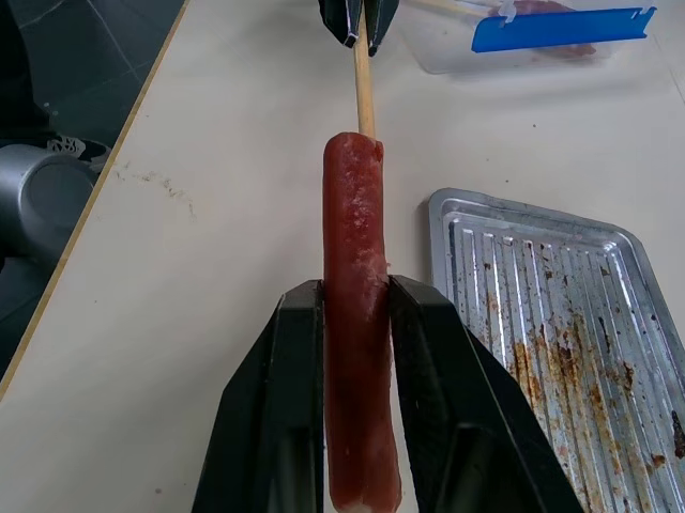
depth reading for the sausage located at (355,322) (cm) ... 9.5
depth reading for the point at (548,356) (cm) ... 21.0
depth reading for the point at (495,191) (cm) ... 25.8
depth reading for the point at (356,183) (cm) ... 10.4
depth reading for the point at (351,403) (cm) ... 9.3
